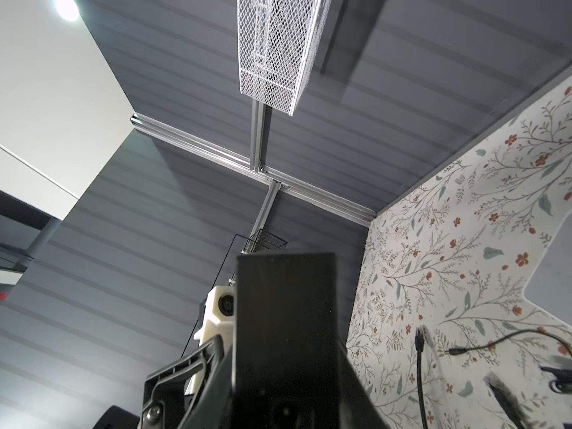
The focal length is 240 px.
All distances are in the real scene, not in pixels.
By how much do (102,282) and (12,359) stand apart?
24.0 cm

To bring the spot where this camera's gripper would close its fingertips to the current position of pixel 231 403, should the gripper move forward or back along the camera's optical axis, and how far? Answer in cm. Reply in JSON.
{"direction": "back", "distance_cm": 3.4}

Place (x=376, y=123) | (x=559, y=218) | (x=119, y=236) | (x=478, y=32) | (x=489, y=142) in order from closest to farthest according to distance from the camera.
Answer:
1. (x=559, y=218)
2. (x=478, y=32)
3. (x=489, y=142)
4. (x=376, y=123)
5. (x=119, y=236)

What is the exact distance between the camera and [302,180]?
87.3 centimetres

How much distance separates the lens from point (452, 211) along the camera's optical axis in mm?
462

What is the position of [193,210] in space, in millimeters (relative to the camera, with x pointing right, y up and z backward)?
(-310, 15, -809)

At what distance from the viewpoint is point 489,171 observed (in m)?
0.407

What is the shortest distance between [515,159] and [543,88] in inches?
4.88

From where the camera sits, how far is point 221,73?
579 millimetres

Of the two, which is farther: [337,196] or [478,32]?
[337,196]

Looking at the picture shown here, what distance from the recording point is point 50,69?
1.118 m

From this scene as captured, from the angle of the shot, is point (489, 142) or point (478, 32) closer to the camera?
point (478, 32)

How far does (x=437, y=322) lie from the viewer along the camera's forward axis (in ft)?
1.338

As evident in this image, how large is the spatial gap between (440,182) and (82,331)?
0.969 metres

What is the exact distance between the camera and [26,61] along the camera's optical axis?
1.079 m

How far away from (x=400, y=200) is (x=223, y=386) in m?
0.722

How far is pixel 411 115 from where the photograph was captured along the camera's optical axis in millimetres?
510

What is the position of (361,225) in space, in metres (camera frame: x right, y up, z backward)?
(0.282, -0.039, -0.899)

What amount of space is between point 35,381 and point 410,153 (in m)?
1.076

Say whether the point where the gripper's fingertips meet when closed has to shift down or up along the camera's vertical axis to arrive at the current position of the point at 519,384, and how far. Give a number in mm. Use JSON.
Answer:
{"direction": "down", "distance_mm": 126}

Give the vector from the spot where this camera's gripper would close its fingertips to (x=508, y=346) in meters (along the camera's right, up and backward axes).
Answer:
(0.267, -0.099, -0.194)

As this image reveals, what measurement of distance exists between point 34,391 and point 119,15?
0.864 m

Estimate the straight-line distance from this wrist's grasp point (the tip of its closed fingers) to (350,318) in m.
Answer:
0.764

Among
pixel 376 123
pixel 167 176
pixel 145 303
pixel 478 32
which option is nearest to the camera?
pixel 478 32

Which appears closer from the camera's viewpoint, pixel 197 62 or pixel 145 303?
pixel 197 62

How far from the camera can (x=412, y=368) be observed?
0.427 m

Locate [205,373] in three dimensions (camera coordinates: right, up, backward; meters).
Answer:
(-0.041, -0.076, -0.126)
